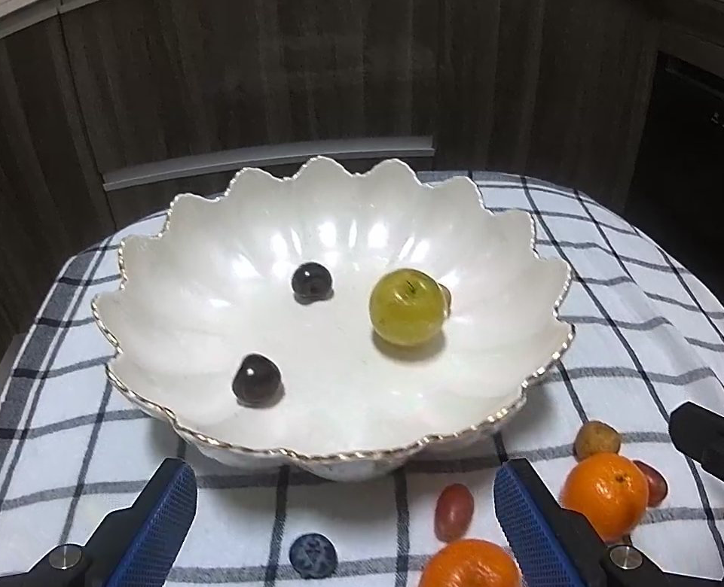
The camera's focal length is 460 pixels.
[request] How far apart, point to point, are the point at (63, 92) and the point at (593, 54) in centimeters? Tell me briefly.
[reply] About 90.7 centimetres, straight-line.
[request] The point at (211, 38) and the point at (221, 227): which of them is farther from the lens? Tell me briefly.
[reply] The point at (211, 38) sits farther back.
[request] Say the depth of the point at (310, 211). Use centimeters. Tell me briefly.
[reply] The point at (310, 211) sits about 38.5 centimetres away.
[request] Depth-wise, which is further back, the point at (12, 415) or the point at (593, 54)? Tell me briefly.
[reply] That would be the point at (593, 54).
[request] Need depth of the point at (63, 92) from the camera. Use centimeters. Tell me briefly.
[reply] Approximately 61.2 centimetres.
